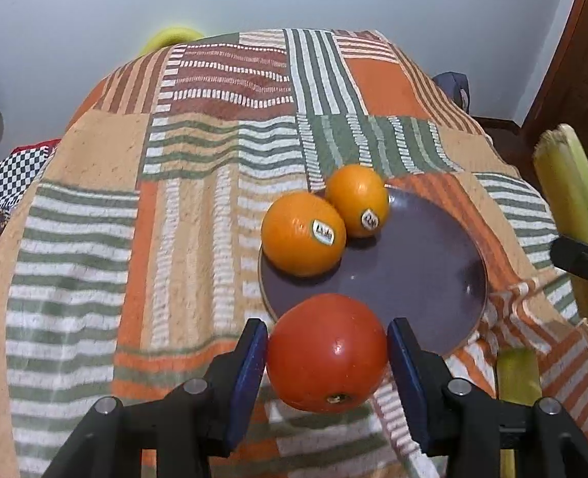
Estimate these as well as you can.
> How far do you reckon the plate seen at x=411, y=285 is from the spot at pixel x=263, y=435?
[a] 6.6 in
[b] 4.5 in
[a] 6.6 in
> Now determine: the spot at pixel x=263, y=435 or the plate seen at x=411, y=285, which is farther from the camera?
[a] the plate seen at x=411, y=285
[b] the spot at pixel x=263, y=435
[a] the plate seen at x=411, y=285
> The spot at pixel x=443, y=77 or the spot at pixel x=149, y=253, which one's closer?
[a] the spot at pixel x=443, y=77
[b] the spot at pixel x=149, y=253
[b] the spot at pixel x=149, y=253
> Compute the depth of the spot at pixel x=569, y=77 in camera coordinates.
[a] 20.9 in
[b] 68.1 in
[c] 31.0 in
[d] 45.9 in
[d] 45.9 in
